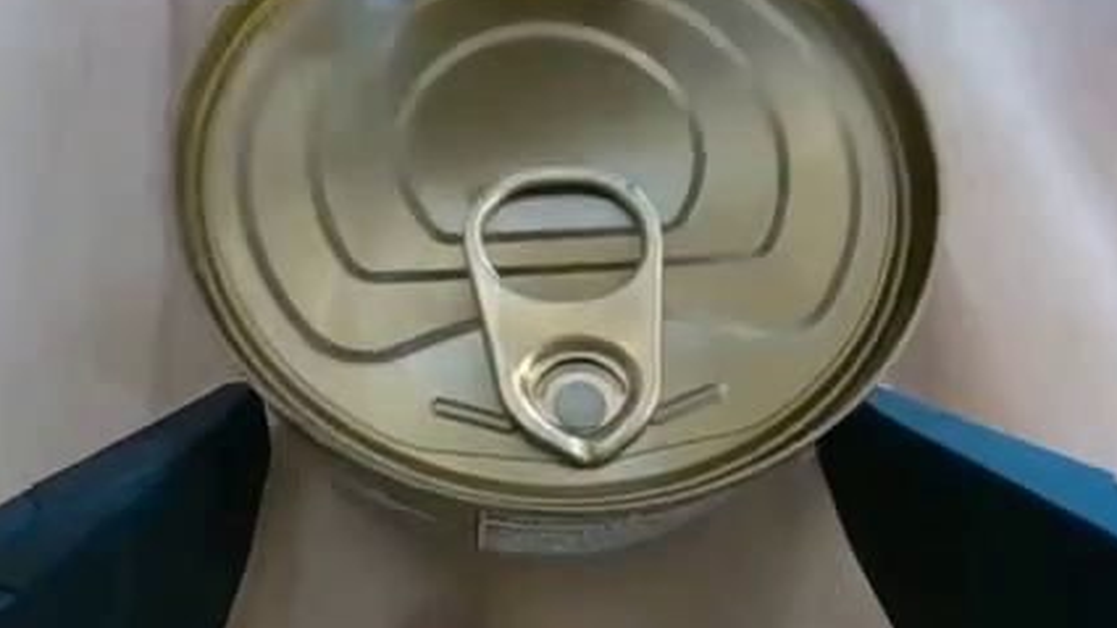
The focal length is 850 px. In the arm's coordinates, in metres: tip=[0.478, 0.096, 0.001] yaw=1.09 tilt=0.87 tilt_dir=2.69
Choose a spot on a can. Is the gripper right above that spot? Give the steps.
Can: at (550, 214)
Going straight down, the gripper lands at: (558, 411)
Offset right in the picture ≈ -0.002 m
Offset up in the picture ≈ 0.012 m
Picture right, in the arm's axes = (cos(yaw), sin(yaw)) = (cos(1.09), sin(1.09)) = (0.462, 0.887)
Picture up, in the arm's axes = (-sin(yaw), cos(yaw)) = (-0.887, 0.462)
Move = offset right × picture right + offset up × picture up = -0.002 × (0.462, 0.887) + 0.012 × (-0.887, 0.462) = (-0.012, 0.004) m
Goal = tip + move = (0.478, 0.096) + (-0.012, 0.004) = (0.466, 0.100) m
Distance to move = √((-0.012)² + 0.004²) = 0.013 m
Lined up (within 0.02 m)? 0.013 < 0.02, so yes
